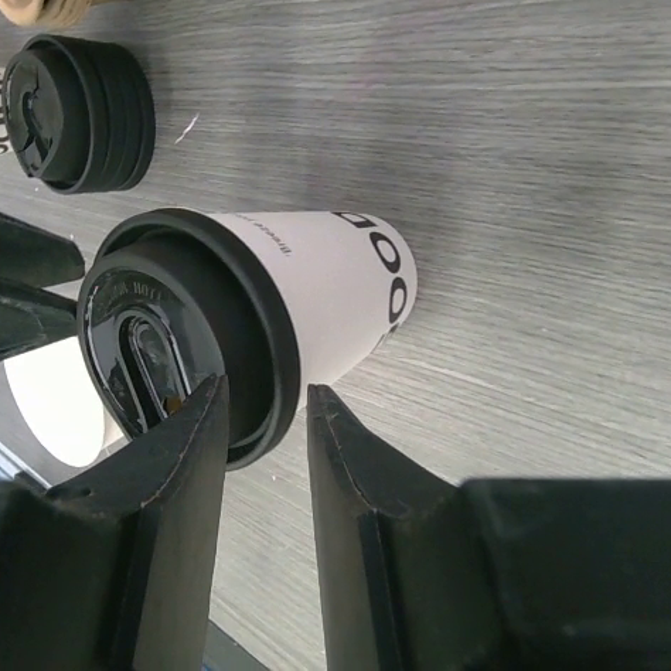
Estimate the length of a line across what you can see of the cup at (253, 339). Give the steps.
Real size ≈ 10.8 cm
Opposite edges: (79, 337), (378, 342)
Size in the image = sqrt((378 - 79)^2 + (342 - 337)^2) = 299 px
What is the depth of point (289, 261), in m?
0.17
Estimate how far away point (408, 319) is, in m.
0.26
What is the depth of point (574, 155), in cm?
19.4
